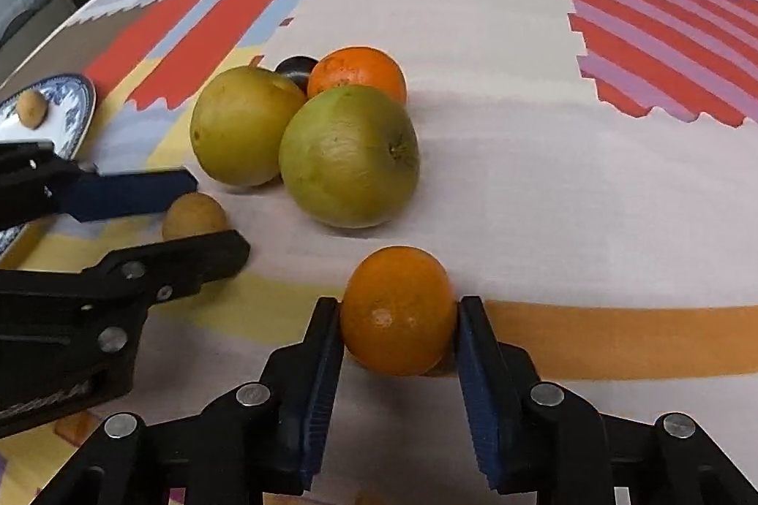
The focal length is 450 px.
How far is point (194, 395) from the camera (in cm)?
12.8
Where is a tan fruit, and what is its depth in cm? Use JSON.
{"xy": [194, 215], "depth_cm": 15.2}
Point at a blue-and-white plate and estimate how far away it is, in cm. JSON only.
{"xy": [68, 93], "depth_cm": 26.0}
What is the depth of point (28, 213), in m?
0.123
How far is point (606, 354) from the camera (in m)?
0.123
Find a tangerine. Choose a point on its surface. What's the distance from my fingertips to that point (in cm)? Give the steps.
Where the fingertips would meet: pixel (402, 314), depth ≈ 12.9 cm
Tangerine: pixel (397, 317), depth ≈ 10.4 cm
Ahead = object depth − fingertip depth = 10.4 − 12.9 = -2.5 cm
Right of the fingertips ≈ -0.1 cm
Down from the fingertips ≈ -0.6 cm
Distance = √(ahead² + right² + down²) = √((-2.5)² + (-0.1)² + (-0.6)²) = 2.6 cm
